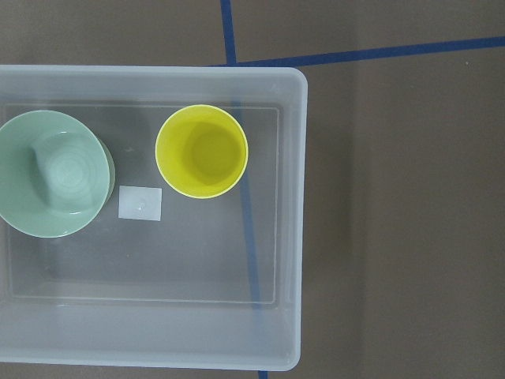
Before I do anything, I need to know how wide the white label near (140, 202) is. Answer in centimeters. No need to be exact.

5

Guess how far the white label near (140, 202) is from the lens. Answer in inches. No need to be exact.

15

